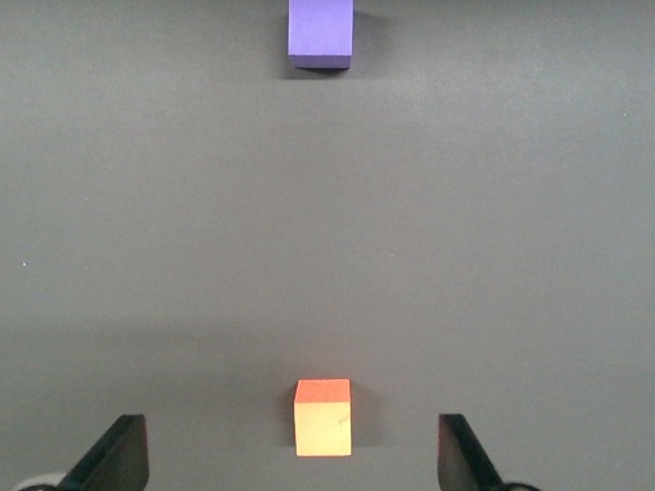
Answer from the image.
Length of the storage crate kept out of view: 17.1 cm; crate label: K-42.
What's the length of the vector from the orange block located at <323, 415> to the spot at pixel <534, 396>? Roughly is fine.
Close to 25 cm.
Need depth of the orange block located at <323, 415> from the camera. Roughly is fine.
Roughly 53 cm.
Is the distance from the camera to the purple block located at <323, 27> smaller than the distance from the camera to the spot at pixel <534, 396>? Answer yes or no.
Yes
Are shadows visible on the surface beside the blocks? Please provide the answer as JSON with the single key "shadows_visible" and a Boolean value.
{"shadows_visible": true}
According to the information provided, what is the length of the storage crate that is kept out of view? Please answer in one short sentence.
The storage crate is 17.1 cm long.
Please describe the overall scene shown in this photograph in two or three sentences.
The photograph shows a plain grey surface with a purple block at the top edge and an orange block with a yellowish face near the bottom. Two dark gripper fingers extend into view from the lower left and lower right.
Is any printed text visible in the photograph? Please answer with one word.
No
